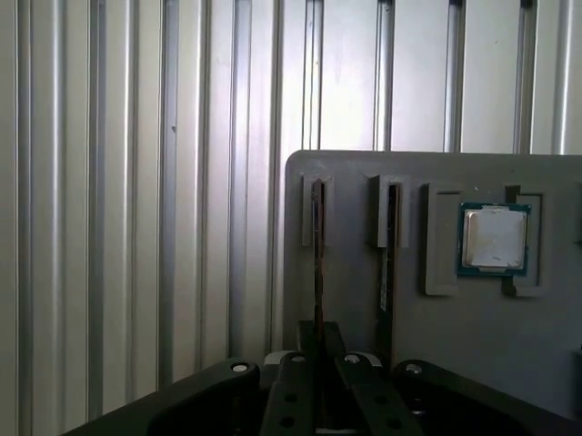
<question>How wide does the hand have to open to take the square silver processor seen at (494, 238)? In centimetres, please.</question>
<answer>3.2 cm</answer>
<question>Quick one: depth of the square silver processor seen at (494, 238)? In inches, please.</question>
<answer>7.1 in</answer>
